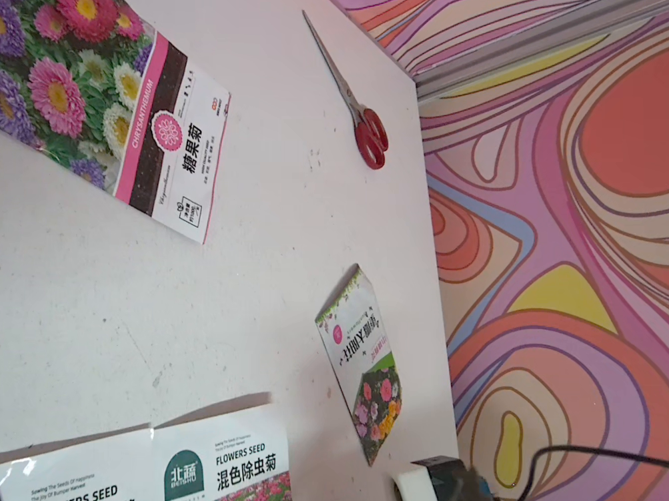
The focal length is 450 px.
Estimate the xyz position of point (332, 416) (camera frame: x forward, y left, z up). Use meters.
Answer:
(0.390, 0.005, -0.132)

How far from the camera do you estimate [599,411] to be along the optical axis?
2.145ft

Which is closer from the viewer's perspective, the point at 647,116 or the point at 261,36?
the point at 261,36

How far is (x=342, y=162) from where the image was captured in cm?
47.6

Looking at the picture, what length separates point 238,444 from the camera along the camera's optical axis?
0.28m

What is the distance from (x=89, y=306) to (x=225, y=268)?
106 mm

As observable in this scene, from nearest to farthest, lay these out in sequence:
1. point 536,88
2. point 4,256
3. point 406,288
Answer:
point 4,256 → point 406,288 → point 536,88

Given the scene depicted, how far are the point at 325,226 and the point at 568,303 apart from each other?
407 millimetres

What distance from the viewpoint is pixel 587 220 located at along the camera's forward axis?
683 mm

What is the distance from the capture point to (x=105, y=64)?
232 millimetres

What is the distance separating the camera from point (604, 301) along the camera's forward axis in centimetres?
66.5

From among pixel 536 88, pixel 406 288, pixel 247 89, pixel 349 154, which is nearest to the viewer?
pixel 247 89

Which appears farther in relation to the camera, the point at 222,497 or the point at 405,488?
the point at 405,488

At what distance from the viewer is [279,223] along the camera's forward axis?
361 mm

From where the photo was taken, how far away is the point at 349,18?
544 mm

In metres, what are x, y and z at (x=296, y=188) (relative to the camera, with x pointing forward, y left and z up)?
(0.392, 0.035, 0.050)

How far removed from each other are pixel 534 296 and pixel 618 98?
256mm

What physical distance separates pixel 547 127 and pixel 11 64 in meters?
0.69

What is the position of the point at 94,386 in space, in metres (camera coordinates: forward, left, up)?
(0.199, 0.118, -0.064)

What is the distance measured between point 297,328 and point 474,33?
534 millimetres

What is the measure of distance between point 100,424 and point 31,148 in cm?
13.1

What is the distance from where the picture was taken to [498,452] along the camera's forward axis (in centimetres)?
69.9

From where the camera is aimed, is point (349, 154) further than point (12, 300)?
Yes
